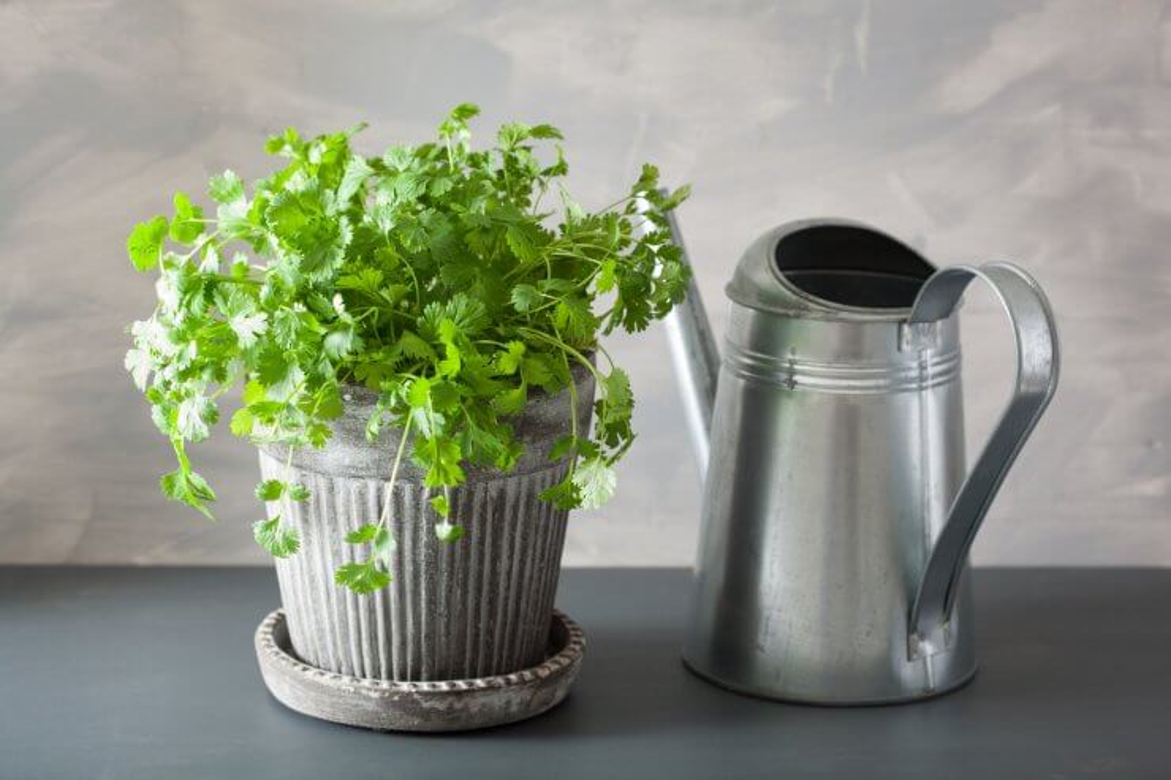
dist the point at <458, 222> to the metal watering can at <844, 462>? I need it in centimeters.
Answer:
approx. 21.9 cm
What is the true 3D distance from the pot saucer at <420, 695> to the point at <662, 662>? I need it in centimeters.
Answer:
approx. 16.4 cm
Tell me how far into the scene the pot saucer at <420, 695> sits, measured from the camera. I need it in centimeters.
Answer:
approx. 101.3 cm
Camera-to-metal watering can at <844, 462> range? I need it in centimeters.
Answer:
approx. 106.6 cm
